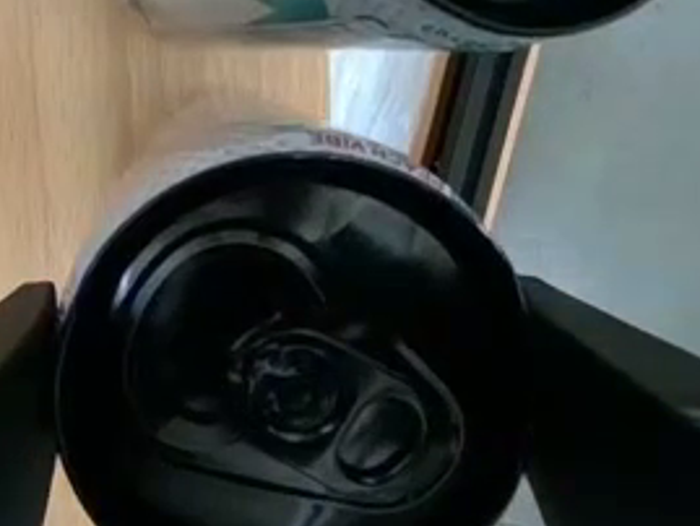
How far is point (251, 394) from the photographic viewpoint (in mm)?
94

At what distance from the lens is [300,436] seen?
0.316 ft

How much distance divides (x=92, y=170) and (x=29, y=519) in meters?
0.159

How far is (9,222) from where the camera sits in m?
0.225

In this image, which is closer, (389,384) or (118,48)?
(389,384)

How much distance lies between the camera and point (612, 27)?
135.3 centimetres

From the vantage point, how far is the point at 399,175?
0.095 m

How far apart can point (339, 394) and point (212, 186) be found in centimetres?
2.7

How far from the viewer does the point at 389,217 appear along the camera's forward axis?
9.6 centimetres

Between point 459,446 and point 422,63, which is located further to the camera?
point 422,63

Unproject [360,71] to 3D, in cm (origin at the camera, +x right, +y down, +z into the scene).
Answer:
(0.3, -6.9, 30.6)

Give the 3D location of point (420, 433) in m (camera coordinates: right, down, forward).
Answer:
(0.007, 0.019, 0.099)

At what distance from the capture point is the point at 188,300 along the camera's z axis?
0.092m

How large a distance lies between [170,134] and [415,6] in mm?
148

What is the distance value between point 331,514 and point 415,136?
0.775 ft

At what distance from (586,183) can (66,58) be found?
49.32 inches

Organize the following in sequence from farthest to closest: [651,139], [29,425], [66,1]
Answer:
1. [651,139]
2. [66,1]
3. [29,425]

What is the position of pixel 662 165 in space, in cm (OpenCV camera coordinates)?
(48.7, -15.9, 144.4)

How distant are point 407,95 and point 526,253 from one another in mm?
1091

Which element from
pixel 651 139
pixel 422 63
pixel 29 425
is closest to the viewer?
pixel 29 425

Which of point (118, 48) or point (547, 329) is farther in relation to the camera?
point (118, 48)

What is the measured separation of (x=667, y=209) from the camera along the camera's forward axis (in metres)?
1.466

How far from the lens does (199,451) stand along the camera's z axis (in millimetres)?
95
